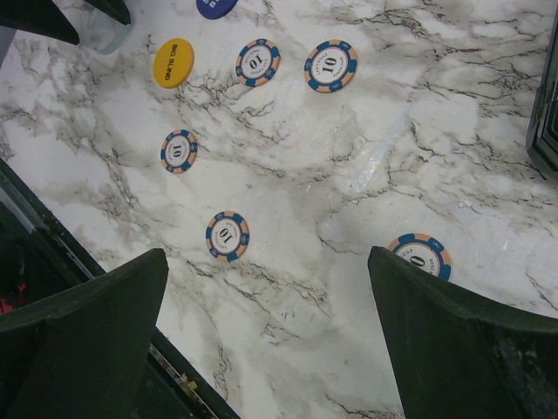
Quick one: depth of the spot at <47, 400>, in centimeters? 7.4 centimeters.
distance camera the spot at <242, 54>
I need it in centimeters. 28.7 centimeters.
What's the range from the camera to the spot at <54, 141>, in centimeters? 39.1 centimeters.
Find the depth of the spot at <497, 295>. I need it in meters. 0.195 meters.
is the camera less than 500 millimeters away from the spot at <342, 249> Yep.
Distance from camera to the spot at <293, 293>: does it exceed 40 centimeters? Nope.
